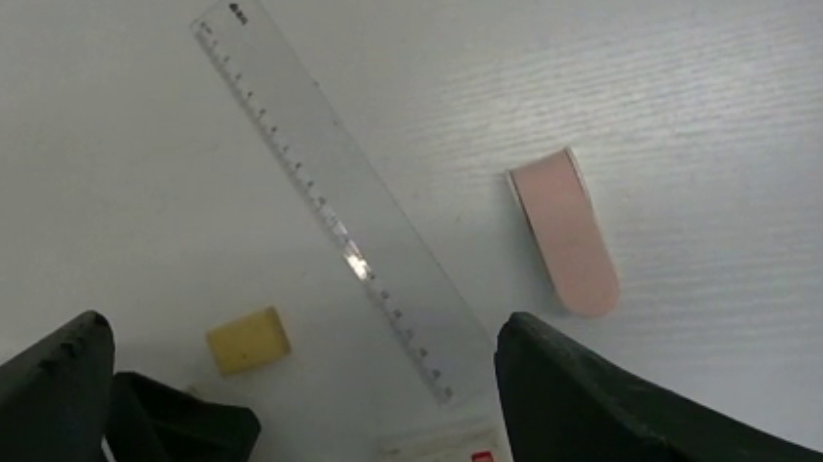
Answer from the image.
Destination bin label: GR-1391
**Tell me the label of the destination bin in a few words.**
GR-1391

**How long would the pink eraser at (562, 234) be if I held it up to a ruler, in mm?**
63 mm

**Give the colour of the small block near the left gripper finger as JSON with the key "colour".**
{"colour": "yellow"}

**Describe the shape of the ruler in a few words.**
Long, thin rectangle

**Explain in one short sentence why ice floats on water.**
Ice floats because it is less dense than liquid water.

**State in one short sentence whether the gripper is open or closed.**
The gripper is open.

